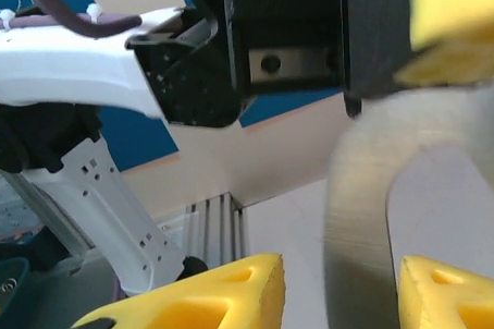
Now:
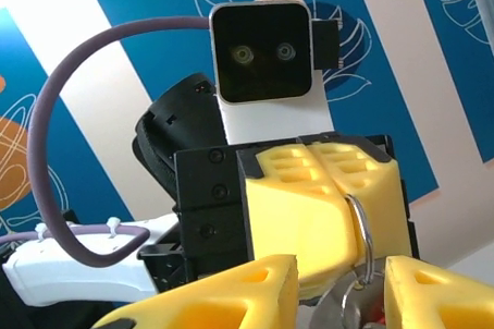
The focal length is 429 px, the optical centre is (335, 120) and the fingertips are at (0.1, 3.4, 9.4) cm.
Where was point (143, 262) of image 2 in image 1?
[133, 52]
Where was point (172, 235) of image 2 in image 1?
[170, 25]
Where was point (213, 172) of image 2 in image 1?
out of view
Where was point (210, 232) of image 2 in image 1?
out of view
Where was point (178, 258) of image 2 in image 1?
[180, 49]
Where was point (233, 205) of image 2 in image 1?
out of view
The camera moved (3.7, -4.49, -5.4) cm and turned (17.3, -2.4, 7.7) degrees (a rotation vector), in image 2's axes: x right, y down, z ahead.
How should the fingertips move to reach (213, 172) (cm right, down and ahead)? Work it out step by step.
Same point in image 1: out of view, so can't triangulate
Estimated depth ≈ 17.7 cm
Right of the camera = (x - centre x) × depth / focal length = (213 - 335) × 17.7 / 429 = -5.0 cm
Down from the camera = (y - centre y) × depth / focal length = (172 - 120) × 17.7 / 429 = 2.1 cm
Offset = (right, down, depth) - fingertips = (-5.0, 2.1, 17.7) - (0.1, 3.4, 9.4) = (-5.1, -1.3, 8.3) cm
Is that point where the fingertips would close? no
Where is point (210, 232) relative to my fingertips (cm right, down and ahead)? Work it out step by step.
Same point in image 1: out of view, so can't triangulate
Estimated depth ≈ 17.7 cm
Right of the camera = (x - centre x) × depth / focal length = (210 - 335) × 17.7 / 429 = -5.2 cm
Down from the camera = (y - centre y) × depth / focal length = (232 - 120) × 17.7 / 429 = 4.6 cm
Offset = (right, down, depth) - fingertips = (-5.2, 4.6, 17.7) - (0.1, 3.4, 9.4) = (-5.3, 1.2, 8.3) cm
Is that point where the fingertips would close? no
